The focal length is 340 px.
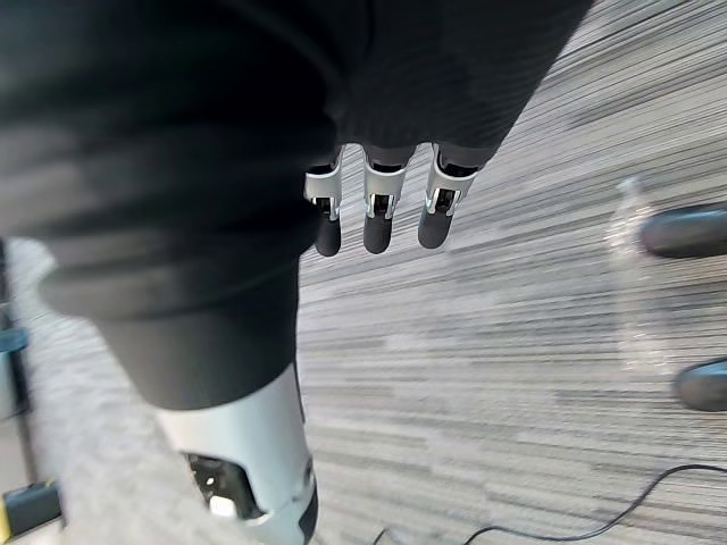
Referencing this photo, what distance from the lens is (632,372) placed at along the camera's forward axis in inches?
20.47

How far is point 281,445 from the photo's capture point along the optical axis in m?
0.062

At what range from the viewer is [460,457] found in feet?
2.299

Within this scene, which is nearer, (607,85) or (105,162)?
(105,162)

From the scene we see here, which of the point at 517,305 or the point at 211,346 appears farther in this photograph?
the point at 517,305

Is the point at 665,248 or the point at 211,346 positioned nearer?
the point at 211,346

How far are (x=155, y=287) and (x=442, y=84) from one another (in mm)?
62

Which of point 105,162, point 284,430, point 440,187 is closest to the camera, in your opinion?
point 105,162

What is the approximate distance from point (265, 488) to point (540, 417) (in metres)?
0.668

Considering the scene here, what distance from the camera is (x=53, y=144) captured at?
0.124 ft

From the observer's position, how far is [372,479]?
2.780ft

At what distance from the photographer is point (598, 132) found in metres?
0.507

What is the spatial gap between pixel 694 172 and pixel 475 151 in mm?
555

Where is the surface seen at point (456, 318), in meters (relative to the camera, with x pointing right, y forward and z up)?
(0.198, 0.673, -0.062)

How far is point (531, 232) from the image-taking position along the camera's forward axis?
22.71 inches

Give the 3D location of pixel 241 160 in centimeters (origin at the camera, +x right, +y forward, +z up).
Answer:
(-1.4, 4.3, 1.6)

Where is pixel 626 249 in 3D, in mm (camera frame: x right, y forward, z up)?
(401, 507, 56)

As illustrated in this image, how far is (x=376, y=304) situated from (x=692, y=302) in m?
0.520

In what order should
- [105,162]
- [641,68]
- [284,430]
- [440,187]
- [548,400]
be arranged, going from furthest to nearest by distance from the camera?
[548,400] > [641,68] > [440,187] > [284,430] > [105,162]

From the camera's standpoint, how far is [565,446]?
0.585 metres

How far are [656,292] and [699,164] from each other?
17.8 centimetres

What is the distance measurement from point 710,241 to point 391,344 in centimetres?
53.7

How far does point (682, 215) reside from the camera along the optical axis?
0.454 metres
